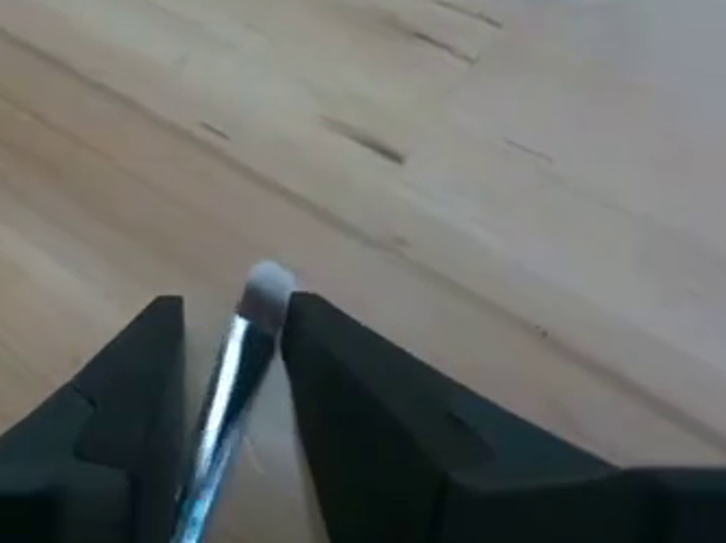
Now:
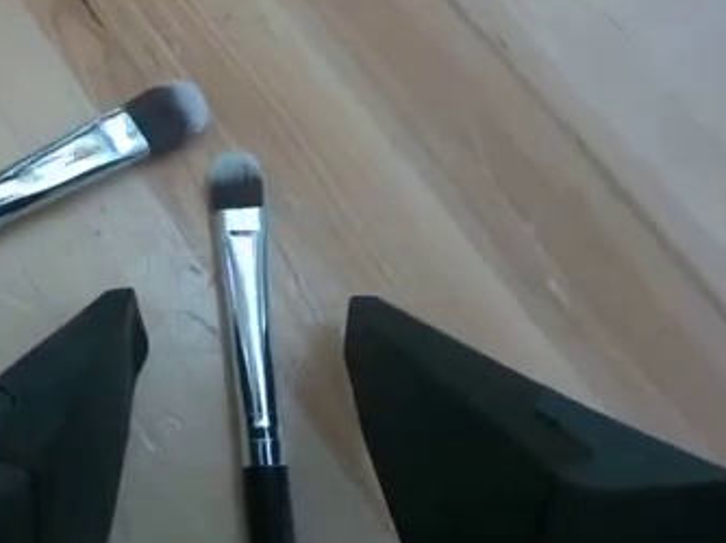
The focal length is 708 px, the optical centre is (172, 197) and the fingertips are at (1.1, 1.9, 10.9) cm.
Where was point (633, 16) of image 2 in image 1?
[542, 132]
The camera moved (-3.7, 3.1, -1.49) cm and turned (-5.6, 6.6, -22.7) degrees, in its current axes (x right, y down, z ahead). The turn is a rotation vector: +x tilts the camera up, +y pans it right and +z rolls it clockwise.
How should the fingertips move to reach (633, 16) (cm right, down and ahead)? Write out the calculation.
Match in image 1: (542, 132)
Lens distortion: small
With the camera's turn undone = (542, 132) rotated by (5.6, -6.6, 22.7) degrees = (456, 195)
Parallax in y = 195 - 16 = 179 px
Pixels from centre = 195 - 197 = -2 px
Depth = (focal length * move down - pixels from centre * move ahead) / parallax = (708 * 3.1 - (-2) * (-1.49)) / 179 = (2194.8 - 2.98) / 179 = 2191.82 / 179 = 12.2 cm
Right of the camera: about 8.1 cm
Down from the camera: about -3.2 cm
From the fingertips = (right, down, depth) - fingertips = (8.1, -3.2, 12.2) - (1.1, 1.9, 10.9) = (7.0, -5.1, 1.3) cm
Between the fingers? no
